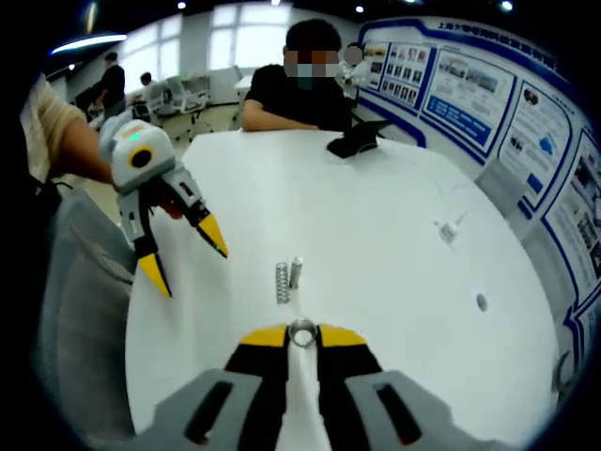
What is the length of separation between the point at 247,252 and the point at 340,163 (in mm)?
354

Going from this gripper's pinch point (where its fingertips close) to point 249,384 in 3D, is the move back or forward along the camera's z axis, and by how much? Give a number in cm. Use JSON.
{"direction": "back", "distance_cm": 7.8}

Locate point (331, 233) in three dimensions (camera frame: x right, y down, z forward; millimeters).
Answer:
(46, 2, 322)

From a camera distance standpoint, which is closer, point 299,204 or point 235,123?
point 299,204

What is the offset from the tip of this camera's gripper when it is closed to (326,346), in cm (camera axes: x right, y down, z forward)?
(0.6, -1.0, -4.7)

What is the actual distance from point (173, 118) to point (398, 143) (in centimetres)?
425.5

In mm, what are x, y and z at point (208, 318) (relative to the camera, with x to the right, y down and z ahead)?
(-115, 105, 204)

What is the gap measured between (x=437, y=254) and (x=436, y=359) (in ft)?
0.674

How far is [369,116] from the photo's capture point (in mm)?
3212

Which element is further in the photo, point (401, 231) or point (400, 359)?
point (401, 231)

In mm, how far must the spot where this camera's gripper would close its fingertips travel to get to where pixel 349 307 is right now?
132

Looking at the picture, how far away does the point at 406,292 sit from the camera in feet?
0.860

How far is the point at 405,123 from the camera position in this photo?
236.4 centimetres

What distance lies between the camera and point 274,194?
0.370 meters

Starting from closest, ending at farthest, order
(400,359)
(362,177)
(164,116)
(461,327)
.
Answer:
(400,359) < (461,327) < (362,177) < (164,116)

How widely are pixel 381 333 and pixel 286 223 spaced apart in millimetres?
222

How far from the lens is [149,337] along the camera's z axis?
0.542 ft

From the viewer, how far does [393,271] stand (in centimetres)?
28.6

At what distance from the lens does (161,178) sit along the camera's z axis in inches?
7.03

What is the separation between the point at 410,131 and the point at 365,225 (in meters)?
2.826

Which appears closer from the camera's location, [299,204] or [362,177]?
[299,204]

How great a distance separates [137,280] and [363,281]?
338mm

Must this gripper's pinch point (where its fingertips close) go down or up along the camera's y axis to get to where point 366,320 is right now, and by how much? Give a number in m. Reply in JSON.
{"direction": "down", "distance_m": 0.052}

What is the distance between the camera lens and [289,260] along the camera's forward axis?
10.93 inches

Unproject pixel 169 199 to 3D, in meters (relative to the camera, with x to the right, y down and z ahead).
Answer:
(-0.175, -0.043, 0.213)

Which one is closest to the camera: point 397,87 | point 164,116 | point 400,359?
point 400,359

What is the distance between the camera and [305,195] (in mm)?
379
